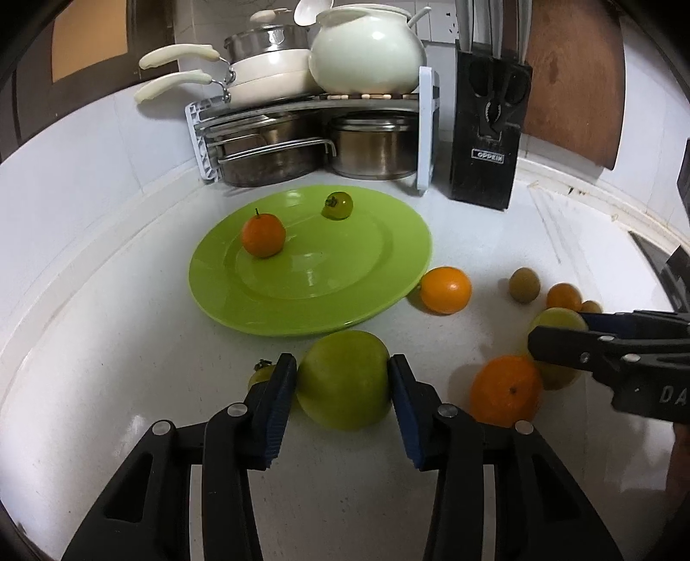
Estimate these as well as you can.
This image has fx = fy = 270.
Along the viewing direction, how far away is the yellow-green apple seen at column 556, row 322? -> 114 millimetres
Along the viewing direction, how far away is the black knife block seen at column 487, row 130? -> 238 millimetres
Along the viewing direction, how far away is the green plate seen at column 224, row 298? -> 189 millimetres
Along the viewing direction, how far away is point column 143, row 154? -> 307 millimetres
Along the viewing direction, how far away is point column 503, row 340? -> 161 millimetres
